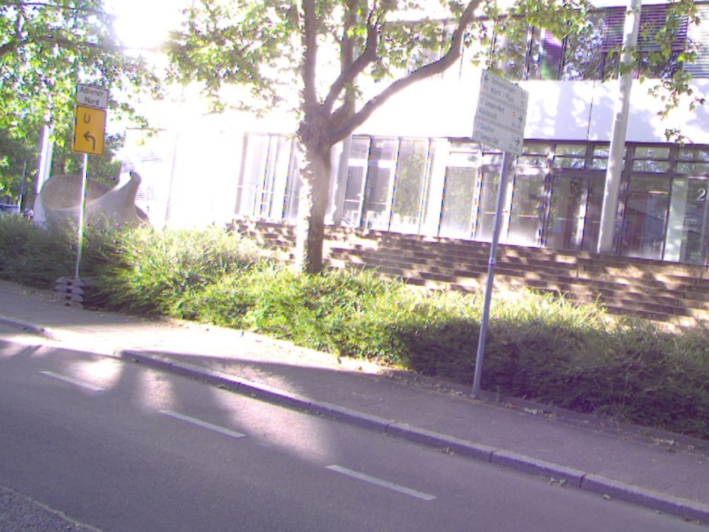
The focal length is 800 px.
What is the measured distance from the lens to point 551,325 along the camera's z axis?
1003 cm

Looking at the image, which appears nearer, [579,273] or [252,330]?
[252,330]

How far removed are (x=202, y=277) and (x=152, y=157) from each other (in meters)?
23.4

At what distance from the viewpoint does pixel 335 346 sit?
10817 millimetres

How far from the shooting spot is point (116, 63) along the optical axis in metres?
20.1

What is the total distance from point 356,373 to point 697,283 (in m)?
8.76

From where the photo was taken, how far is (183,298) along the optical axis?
12.8 meters

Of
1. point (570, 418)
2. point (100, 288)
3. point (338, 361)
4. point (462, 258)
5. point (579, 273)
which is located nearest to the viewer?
point (570, 418)

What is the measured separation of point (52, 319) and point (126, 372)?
3.82 m

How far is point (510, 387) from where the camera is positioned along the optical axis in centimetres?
920

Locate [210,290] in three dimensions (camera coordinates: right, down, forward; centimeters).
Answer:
(-211, 36, 1259)

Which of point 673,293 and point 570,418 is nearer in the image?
point 570,418

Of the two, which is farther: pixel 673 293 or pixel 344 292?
pixel 673 293

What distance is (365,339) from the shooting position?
10.6 m

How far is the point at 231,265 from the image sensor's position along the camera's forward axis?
45.8ft

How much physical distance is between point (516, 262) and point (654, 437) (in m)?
10.5

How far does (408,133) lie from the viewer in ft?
87.0

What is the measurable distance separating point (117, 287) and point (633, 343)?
8295 mm

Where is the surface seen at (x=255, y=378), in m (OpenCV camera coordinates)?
(-1.09, 1.23, 9.39)

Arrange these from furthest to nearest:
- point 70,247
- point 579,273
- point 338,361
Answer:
1. point 579,273
2. point 70,247
3. point 338,361

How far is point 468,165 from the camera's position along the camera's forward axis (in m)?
25.2

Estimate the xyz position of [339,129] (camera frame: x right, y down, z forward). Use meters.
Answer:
(-0.17, -1.94, 12.07)

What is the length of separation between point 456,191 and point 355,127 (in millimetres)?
14498
